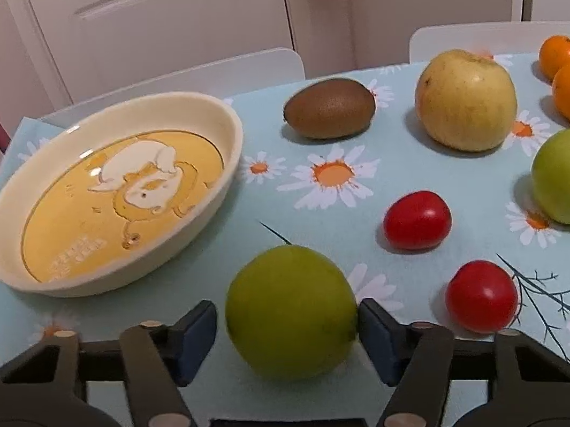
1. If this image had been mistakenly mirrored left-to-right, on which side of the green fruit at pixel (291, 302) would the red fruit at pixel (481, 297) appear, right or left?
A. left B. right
A
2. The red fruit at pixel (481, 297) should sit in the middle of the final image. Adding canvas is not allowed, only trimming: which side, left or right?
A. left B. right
A
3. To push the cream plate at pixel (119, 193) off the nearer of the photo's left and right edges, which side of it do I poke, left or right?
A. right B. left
A
